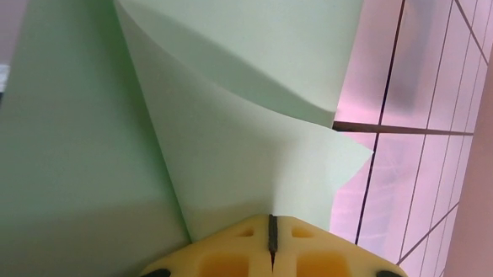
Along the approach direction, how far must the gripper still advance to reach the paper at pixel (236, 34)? approx. 0.7 centimetres
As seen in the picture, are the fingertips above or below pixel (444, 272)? above
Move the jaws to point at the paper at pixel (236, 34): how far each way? left: 0.9 centimetres, then up: 5.4 centimetres
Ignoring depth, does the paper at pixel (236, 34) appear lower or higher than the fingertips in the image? higher
